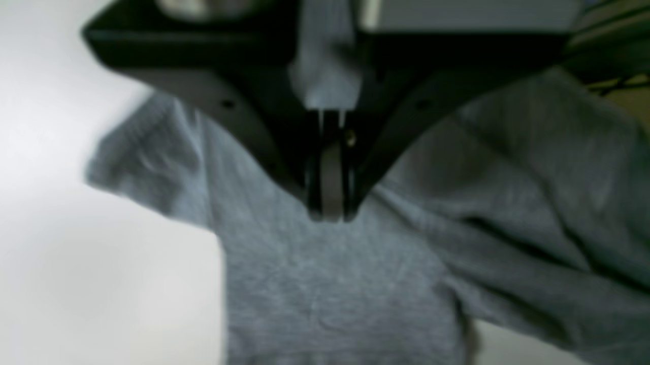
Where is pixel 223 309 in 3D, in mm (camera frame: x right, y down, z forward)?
(-80, 101, 219)

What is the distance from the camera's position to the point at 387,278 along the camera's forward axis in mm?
224

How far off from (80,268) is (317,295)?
0.590 feet

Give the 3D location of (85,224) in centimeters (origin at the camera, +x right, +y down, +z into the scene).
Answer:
(-17.6, 3.1, 20.4)

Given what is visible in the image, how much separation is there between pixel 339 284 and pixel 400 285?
0.049 metres

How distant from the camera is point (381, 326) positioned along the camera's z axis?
0.230 meters

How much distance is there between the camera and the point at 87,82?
193mm

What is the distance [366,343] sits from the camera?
23.2 centimetres

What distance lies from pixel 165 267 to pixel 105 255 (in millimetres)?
44

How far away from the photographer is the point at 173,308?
0.216m

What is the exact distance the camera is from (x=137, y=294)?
8.36 inches

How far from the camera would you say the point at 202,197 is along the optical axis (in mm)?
209

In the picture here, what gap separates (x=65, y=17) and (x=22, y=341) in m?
0.252

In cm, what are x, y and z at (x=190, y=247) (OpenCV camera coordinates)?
(-10.3, 5.0, 21.2)

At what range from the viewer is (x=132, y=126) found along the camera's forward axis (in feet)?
0.652

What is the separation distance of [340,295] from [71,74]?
0.837 ft

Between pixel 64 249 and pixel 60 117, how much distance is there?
0.096m

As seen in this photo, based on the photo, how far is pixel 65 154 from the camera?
19.7 centimetres
